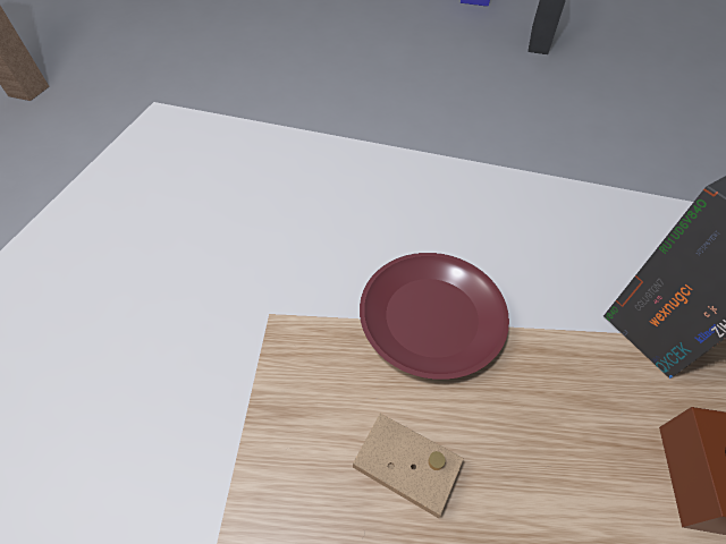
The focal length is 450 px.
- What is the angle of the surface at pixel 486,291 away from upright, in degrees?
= 60
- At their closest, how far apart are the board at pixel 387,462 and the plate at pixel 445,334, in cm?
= 3.9
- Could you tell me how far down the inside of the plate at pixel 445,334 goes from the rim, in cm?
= 1.1
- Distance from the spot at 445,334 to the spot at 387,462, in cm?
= 12.5
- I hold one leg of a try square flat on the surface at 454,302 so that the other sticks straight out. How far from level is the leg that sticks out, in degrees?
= 90
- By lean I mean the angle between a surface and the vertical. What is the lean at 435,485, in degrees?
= 90
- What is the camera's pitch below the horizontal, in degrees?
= 53
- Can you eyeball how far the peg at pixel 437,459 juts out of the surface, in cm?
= 0.7
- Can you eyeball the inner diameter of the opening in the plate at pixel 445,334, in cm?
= 12.5
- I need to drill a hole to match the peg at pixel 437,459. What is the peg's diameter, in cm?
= 1.1
